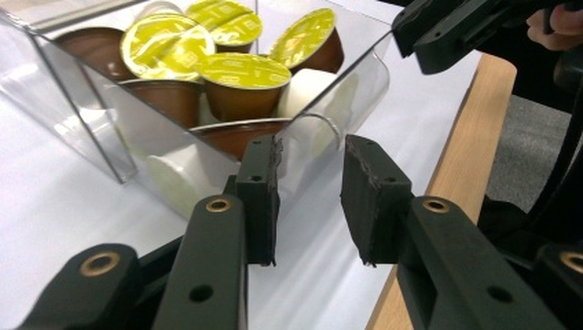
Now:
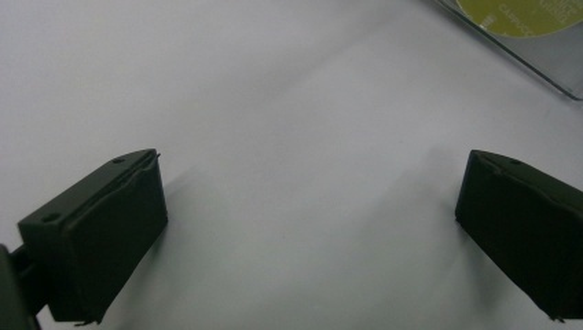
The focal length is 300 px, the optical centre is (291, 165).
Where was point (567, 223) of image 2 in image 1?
on the gripper
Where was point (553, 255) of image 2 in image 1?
on the gripper
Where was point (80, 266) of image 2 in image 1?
on the gripper
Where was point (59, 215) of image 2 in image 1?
on the gripper
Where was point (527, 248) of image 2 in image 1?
on the gripper
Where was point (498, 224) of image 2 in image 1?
on the gripper
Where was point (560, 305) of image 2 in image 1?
on the gripper
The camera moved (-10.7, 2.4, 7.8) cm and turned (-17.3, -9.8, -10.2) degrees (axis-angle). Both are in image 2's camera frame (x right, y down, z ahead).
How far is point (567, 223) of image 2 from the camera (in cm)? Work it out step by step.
Match in image 1: it moves with the camera, so can't triangulate
Depth ~ 5.8 cm
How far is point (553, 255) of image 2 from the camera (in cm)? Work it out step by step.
Match in image 1: it moves with the camera, so can't triangulate
Depth ~ 6.1 cm
